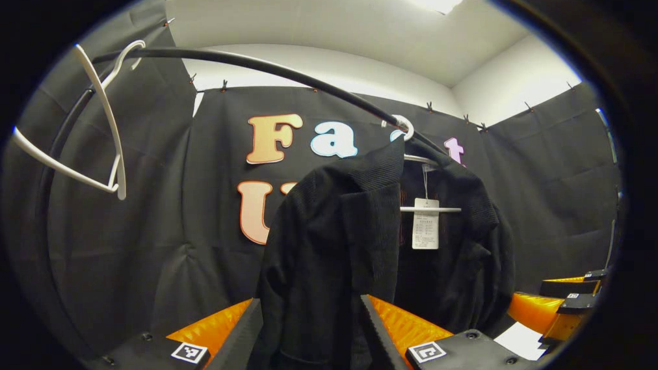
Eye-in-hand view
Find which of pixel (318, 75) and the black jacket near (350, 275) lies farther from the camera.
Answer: My answer is pixel (318, 75).
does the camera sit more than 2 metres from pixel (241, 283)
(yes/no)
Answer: no
